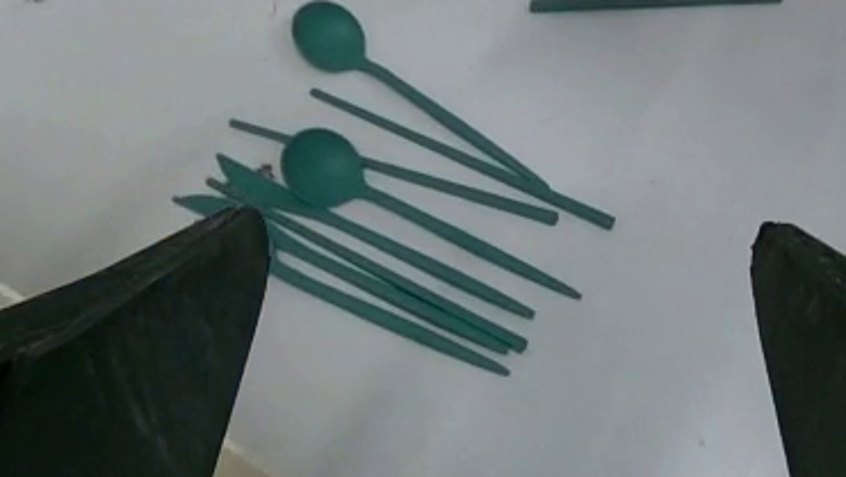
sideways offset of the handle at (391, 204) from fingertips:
8 cm left
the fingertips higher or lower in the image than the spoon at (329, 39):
lower
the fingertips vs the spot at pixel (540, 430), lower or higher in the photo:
higher
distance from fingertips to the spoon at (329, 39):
40 cm
